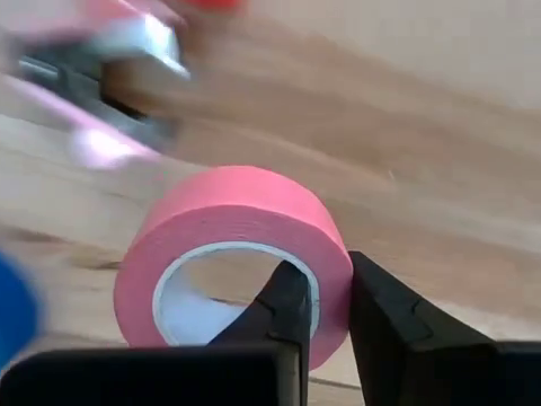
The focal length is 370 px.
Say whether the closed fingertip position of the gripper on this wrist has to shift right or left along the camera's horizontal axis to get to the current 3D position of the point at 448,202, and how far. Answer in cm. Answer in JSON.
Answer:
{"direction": "right", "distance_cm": 4.8}

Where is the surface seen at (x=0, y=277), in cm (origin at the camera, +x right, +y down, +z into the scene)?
(-11.3, 3.1, 16.0)

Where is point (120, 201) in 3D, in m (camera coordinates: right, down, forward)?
(-0.058, -0.001, 0.146)

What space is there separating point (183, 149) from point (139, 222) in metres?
0.036

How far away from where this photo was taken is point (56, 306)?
167mm

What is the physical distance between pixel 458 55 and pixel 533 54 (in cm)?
2.5

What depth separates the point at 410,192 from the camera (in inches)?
5.22

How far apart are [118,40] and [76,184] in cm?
5.7

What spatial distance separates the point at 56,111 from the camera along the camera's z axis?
5.34 inches

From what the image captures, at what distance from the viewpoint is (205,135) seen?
0.134 m

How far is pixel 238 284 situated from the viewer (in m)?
0.155

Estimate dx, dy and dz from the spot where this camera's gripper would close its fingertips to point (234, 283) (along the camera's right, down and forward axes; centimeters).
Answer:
(-3.3, 1.5, 4.7)

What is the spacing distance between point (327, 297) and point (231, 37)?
0.088 m

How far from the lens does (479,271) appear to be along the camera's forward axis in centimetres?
14.0

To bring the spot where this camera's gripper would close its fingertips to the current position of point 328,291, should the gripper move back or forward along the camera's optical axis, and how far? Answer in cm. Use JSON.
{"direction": "back", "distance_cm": 1.8}

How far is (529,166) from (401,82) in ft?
0.185

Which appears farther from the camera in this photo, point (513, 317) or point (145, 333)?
point (513, 317)

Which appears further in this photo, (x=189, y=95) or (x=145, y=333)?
(x=189, y=95)

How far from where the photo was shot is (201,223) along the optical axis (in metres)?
0.083

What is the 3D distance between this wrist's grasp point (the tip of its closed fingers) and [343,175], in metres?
0.039

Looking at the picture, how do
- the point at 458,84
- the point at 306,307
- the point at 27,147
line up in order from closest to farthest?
the point at 306,307 → the point at 458,84 → the point at 27,147

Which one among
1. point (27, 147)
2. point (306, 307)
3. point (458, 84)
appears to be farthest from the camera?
point (27, 147)

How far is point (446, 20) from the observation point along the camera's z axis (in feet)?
0.370

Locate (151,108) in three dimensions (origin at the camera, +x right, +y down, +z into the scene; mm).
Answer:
(-42, -33, 132)

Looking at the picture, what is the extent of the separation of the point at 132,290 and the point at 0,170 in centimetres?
9.7

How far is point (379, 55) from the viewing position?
0.388 ft
